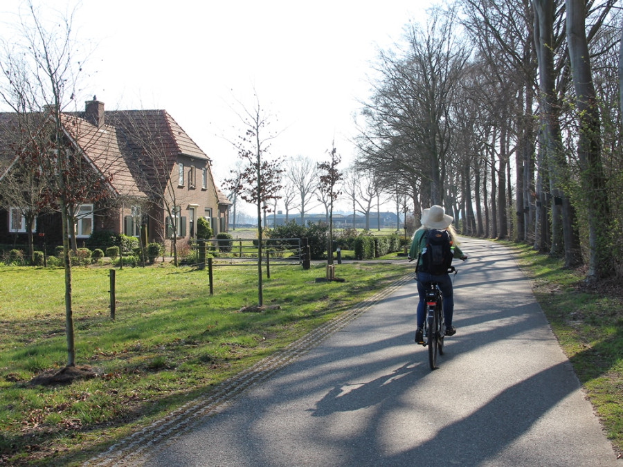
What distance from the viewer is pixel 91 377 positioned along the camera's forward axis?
21.8 ft

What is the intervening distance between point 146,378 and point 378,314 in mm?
5589

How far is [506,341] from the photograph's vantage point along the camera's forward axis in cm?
830

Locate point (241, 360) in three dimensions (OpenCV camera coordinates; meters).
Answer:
(-0.95, 1.71, 7.56)

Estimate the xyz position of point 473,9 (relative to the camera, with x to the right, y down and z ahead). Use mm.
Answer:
(6938, -9627, 24031)

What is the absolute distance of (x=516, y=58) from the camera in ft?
79.1

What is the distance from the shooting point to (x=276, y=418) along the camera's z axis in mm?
5016

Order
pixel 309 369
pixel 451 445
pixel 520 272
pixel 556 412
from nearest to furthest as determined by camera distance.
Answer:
pixel 451 445 → pixel 556 412 → pixel 309 369 → pixel 520 272

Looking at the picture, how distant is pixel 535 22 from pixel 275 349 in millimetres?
17242

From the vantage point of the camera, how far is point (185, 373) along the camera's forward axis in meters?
6.78

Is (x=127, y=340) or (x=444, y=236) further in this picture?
(x=127, y=340)

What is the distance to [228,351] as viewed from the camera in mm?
8023

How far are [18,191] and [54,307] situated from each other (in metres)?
13.5

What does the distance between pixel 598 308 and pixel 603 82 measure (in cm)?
830

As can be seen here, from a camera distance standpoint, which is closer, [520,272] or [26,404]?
[26,404]

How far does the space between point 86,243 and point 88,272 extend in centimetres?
1066

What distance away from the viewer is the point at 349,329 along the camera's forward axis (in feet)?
31.2

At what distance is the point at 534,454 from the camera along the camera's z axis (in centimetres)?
415

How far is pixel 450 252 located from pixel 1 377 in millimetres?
5737

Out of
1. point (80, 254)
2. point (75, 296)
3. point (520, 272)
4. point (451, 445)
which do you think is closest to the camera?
point (451, 445)

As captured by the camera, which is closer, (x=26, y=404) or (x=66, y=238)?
(x=26, y=404)

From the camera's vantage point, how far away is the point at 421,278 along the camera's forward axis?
709cm

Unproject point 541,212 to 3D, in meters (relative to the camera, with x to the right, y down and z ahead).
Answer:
(11.23, -1.05, 27.31)
